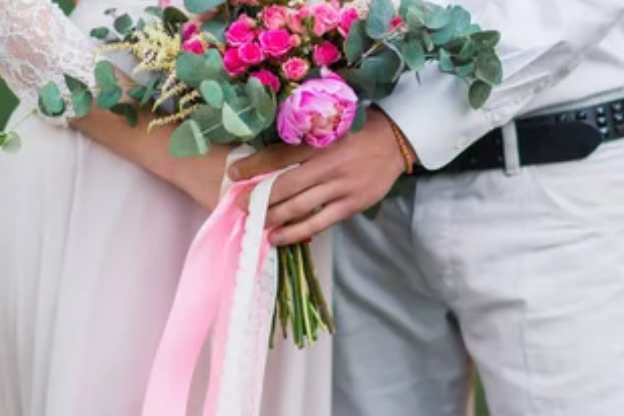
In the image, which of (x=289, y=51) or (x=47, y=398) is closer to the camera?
(x=289, y=51)

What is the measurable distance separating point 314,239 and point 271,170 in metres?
0.24

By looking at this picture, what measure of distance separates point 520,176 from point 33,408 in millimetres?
679

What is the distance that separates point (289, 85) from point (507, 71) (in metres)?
0.28

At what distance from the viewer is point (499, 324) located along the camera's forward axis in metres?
2.12

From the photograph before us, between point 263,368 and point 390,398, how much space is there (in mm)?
308

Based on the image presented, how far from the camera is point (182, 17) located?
1865 millimetres

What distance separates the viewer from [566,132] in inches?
81.5

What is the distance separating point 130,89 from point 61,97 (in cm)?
9

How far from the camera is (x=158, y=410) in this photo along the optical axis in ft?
6.59

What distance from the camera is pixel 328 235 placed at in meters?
2.14

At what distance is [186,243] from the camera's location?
85.0 inches

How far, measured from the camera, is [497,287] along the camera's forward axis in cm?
209

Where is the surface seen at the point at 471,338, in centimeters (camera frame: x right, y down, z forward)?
(21, 17, 218)

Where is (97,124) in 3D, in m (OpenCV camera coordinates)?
(-0.26, -0.10, 2.07)

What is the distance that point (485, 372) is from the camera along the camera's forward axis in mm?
2173

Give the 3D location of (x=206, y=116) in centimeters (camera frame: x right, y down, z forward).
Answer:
(-11, -10, 179)

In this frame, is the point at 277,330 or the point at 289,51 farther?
the point at 277,330

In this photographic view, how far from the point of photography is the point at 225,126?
177 cm

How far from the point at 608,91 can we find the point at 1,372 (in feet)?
2.83
